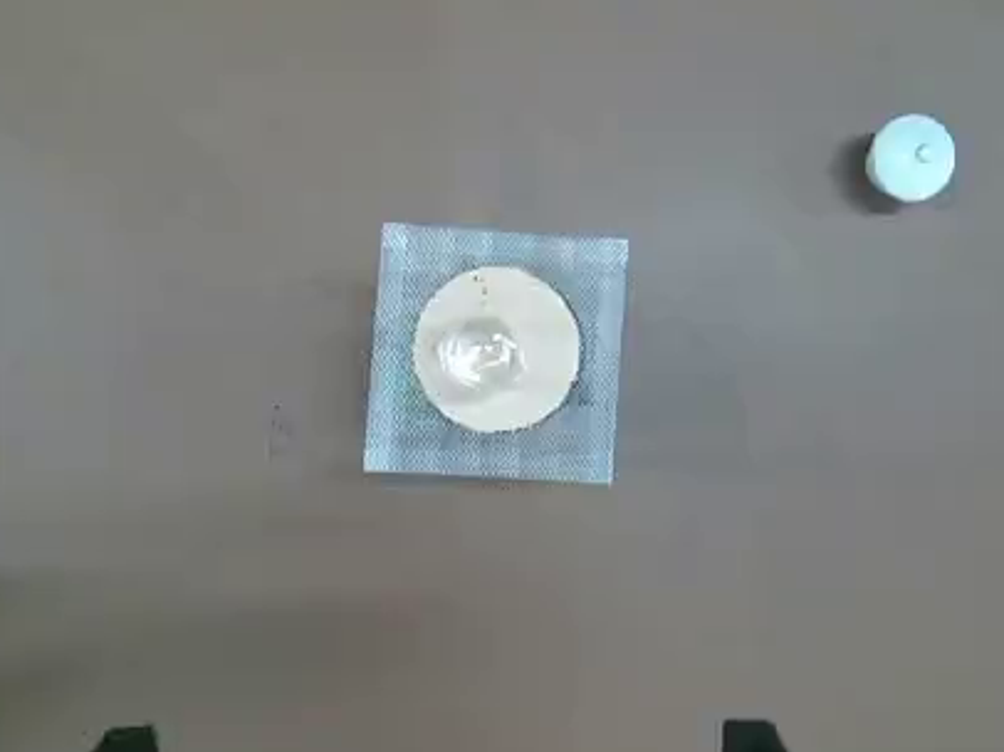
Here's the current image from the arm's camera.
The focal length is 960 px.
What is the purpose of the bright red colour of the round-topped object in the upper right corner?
The round-topped object in the upper right is not bright red; it is white or very pale.
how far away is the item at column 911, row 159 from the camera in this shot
0.572 m.
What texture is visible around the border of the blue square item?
The border has a fine, mesh-like texture.
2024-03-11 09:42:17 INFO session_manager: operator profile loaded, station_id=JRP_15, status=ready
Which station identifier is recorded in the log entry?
JRP_15
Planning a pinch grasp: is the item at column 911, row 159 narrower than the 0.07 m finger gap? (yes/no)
Yes.
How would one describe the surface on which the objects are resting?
The objects rest on a plain, greyish-brown surface.
